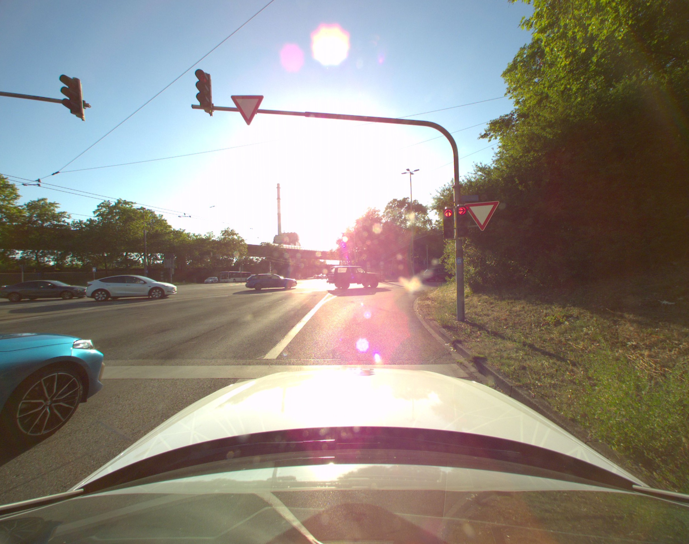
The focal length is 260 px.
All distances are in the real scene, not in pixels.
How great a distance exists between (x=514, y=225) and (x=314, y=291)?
48.3 feet

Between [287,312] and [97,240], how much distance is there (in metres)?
67.4

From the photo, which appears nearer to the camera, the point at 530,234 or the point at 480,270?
the point at 530,234

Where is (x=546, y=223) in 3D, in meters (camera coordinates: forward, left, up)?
(7.79, -5.95, 1.41)

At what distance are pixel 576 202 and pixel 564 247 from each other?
123 cm

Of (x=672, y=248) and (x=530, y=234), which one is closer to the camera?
(x=672, y=248)

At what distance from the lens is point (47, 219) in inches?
2056

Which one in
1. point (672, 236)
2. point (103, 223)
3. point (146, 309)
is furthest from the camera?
point (103, 223)

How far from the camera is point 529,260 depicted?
795 cm

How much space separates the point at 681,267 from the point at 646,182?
8.17 feet

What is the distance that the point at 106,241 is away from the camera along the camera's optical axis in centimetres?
5165

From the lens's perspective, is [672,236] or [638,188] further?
[638,188]

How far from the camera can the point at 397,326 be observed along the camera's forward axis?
23.0 feet

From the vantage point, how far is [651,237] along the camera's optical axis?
5635mm

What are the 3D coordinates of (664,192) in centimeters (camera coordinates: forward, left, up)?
(611, -747, 181)

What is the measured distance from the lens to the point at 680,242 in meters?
5.73

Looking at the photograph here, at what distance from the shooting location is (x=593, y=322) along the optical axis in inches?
191

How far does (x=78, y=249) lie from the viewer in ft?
173

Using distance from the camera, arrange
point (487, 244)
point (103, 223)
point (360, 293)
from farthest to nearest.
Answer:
point (103, 223) > point (360, 293) > point (487, 244)

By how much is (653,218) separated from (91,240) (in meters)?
76.6

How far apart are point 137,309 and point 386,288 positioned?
15718 mm

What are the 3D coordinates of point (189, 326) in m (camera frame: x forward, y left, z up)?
(7.61, 4.70, -1.62)

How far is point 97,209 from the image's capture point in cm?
5487
